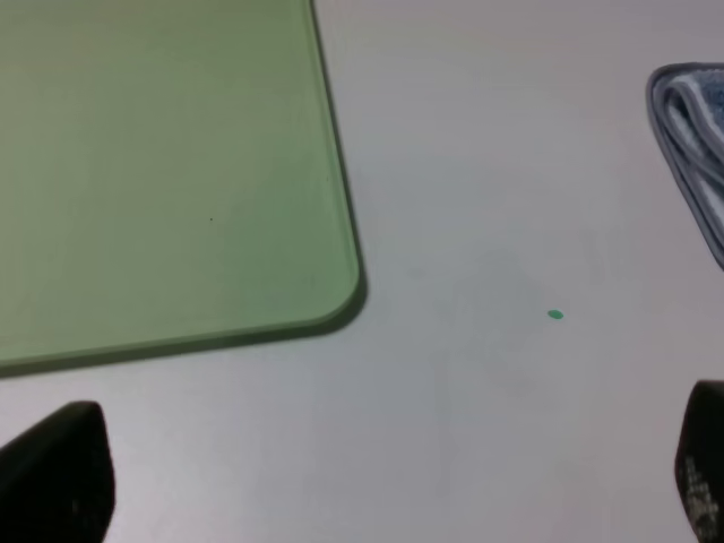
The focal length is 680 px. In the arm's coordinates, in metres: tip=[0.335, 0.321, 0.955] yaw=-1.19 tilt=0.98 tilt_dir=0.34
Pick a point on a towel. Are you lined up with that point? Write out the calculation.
Towel: pixel (684, 91)
Going straight down, the gripper lands: below the image
Error right in the image ≈ 0.222 m
Error up in the image ≈ 0.309 m
Image right, in the arm's axes = (cos(yaw), sin(yaw)) = (cos(-1.19), sin(-1.19)) = (0.372, -0.928)
Image up, in the arm's axes = (-sin(yaw), cos(yaw)) = (0.928, 0.372)
Move = error right * image right + error up * image up = 0.222 * (0.372, -0.928) + 0.309 * (0.928, 0.372) = (0.369, -0.091) m
New position = tip + move = (0.335, 0.321) + (0.369, -0.091) = (0.704, 0.230) m
Distance to move = sqrt(0.369^2 + (-0.091)^2) = 0.380 m
Lined up (within 0.02 m)? 0.380 >= 0.02, so no
